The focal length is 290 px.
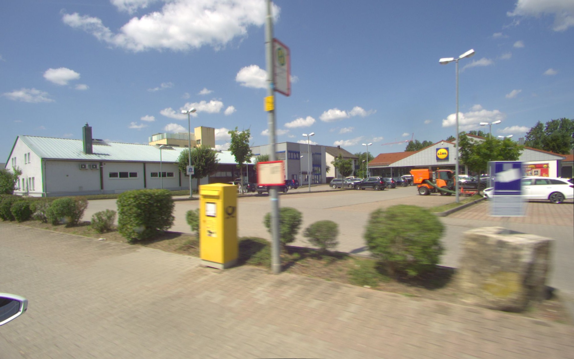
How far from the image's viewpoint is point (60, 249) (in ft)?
22.4

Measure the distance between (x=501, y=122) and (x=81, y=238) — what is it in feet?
102

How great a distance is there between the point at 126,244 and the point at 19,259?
6.44 feet

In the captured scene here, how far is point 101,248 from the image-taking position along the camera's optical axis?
6.78 meters

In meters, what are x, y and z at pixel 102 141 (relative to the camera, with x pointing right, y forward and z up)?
(-26.76, 42.49, 6.05)

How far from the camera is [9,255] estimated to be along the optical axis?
21.3ft

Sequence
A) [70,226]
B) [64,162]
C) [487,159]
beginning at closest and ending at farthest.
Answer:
1. [70,226]
2. [487,159]
3. [64,162]

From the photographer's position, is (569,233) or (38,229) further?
(38,229)

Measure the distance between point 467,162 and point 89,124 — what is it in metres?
39.8

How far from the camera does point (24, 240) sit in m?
8.15

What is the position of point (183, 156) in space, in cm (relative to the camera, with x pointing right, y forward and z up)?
(-1425, 4017, 376)

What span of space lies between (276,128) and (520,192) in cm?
311

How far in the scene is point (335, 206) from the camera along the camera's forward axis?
1603 cm

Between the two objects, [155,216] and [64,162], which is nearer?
[155,216]

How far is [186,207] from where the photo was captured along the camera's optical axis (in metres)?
16.2

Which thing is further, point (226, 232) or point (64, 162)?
point (64, 162)

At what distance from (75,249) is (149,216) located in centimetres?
186

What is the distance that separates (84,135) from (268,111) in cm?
3944

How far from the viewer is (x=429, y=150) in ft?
172

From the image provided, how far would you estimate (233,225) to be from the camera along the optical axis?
4837 mm

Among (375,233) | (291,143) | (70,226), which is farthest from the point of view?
(291,143)

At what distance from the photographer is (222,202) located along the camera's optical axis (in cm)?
462

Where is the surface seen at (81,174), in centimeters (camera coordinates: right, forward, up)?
(-2304, 3283, 108)
